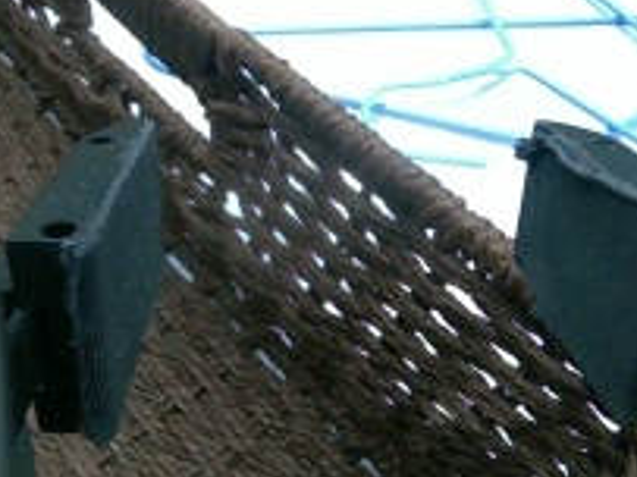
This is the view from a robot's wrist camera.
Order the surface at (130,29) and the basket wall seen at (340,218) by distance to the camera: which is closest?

Looks like the basket wall seen at (340,218).

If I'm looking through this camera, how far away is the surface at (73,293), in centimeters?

The camera is 7.8 centimetres from the surface at (73,293).

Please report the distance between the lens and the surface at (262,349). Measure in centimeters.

About 24.7 centimetres.

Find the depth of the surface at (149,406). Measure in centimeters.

Roughly 23.0 centimetres.

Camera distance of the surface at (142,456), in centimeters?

21.9 centimetres, roughly.

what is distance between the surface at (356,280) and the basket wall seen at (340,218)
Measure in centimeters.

About 1.8 centimetres apart.

